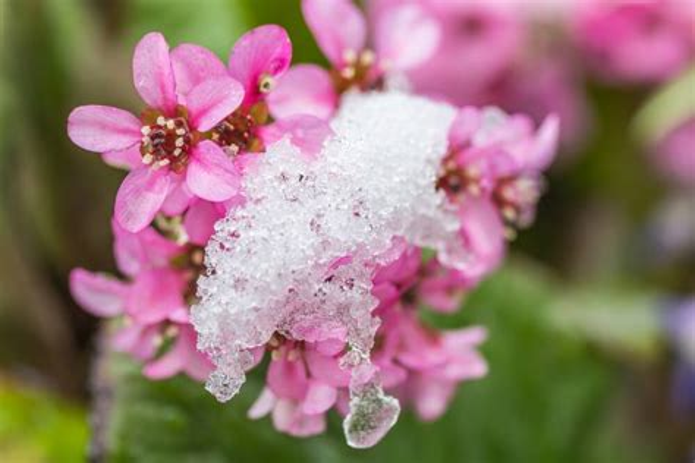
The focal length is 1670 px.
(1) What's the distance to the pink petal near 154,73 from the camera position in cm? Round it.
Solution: about 20 cm
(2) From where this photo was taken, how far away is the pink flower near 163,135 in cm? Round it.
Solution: about 20 cm
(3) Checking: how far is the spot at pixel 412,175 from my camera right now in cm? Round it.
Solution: about 21 cm
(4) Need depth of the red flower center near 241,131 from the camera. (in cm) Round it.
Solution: about 20 cm
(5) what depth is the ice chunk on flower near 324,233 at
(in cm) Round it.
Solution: about 20 cm
